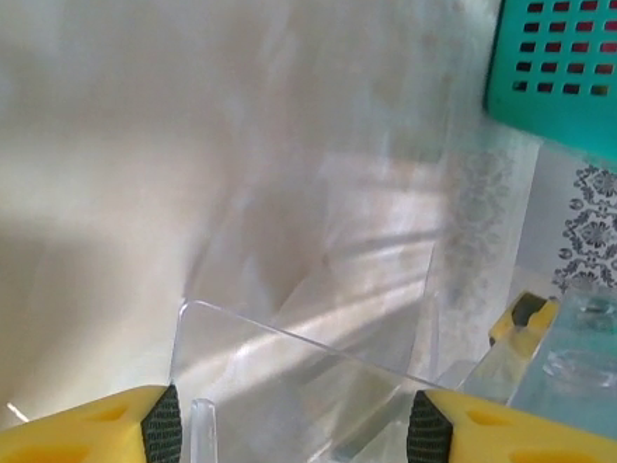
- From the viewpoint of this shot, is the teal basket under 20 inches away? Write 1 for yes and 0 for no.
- 1
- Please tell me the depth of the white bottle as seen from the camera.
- I can't answer that: there isn't a white bottle in the photo.
